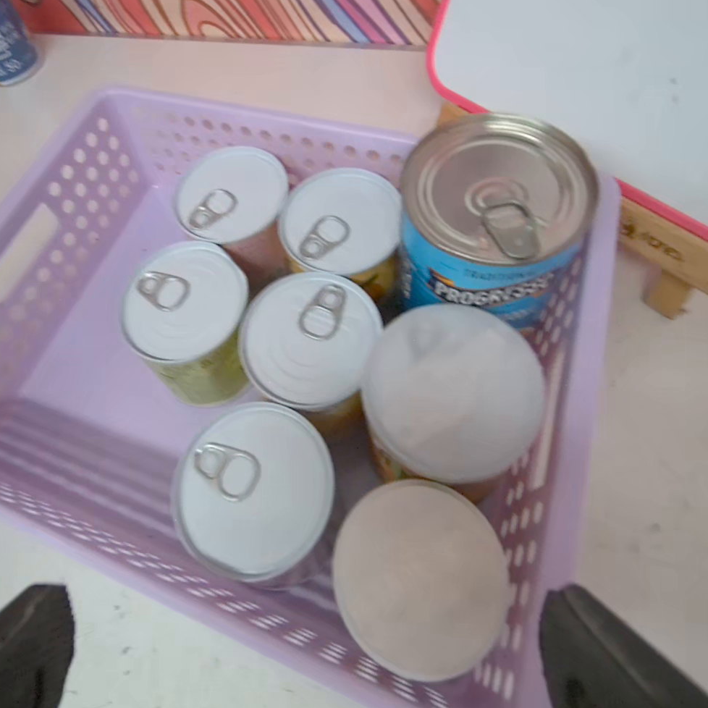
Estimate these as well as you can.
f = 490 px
The camera sees the small can at 253,475 at a depth of 23 centimeters.
The depth of the lavender basket is 33 centimeters.
The estimated width of the small can at 253,475 is 8 centimeters.
